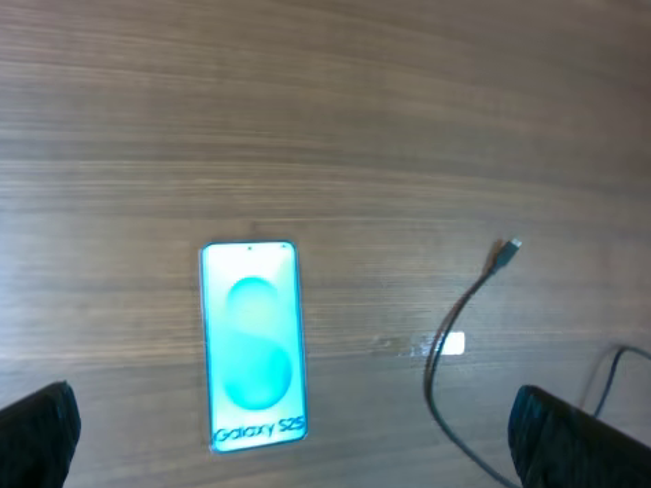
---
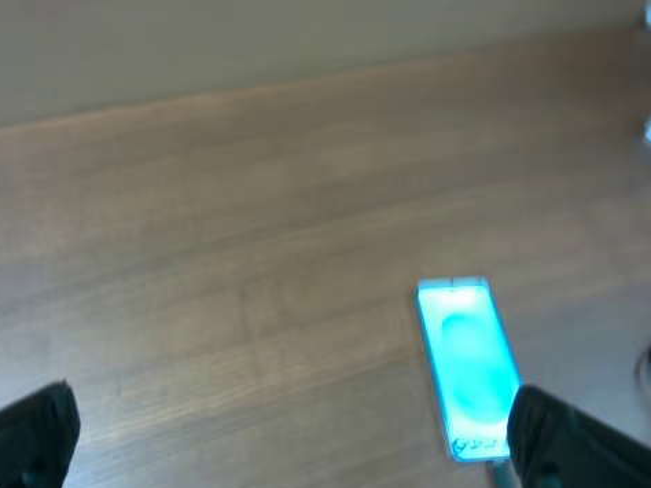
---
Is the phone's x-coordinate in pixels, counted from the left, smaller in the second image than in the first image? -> No
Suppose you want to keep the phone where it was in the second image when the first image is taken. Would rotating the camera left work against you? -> No
